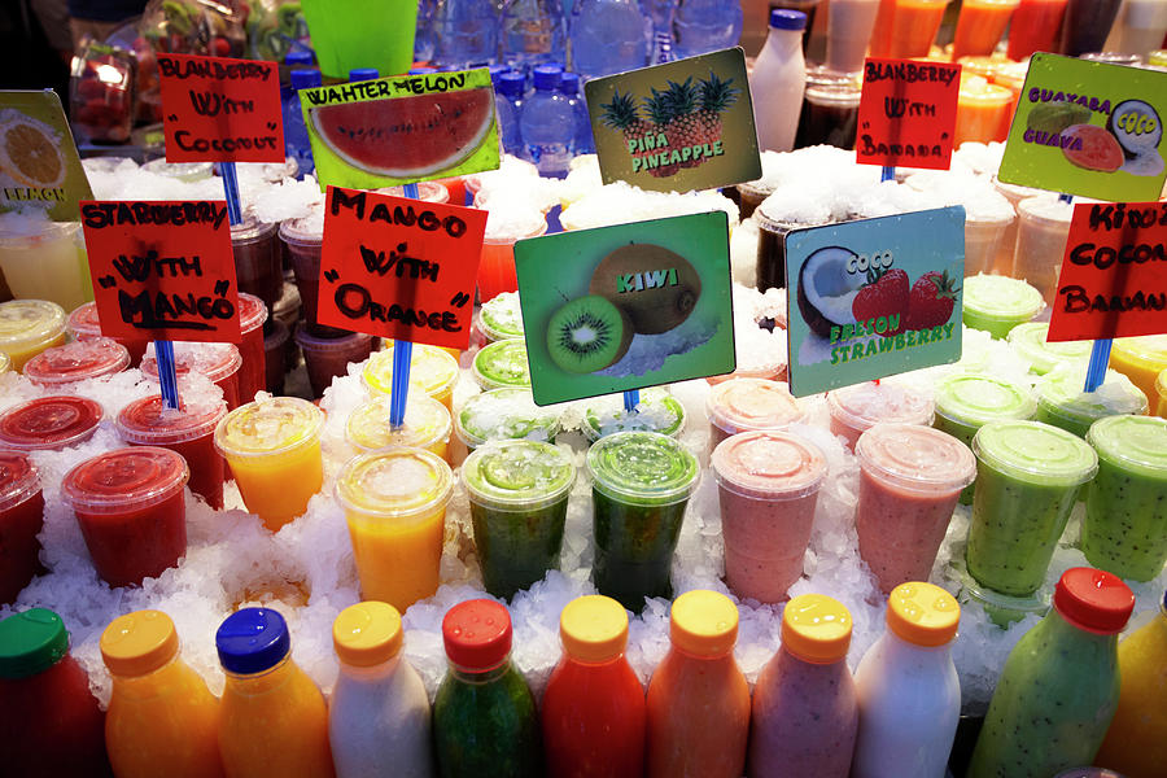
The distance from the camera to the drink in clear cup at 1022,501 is 0.727 meters.
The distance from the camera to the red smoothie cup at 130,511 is 0.714 meters.
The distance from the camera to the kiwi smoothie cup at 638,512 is 0.706 meters.
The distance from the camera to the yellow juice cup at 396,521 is 0.699 meters.
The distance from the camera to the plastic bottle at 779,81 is 1.350 meters.
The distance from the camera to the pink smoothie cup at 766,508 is 0.718 meters.
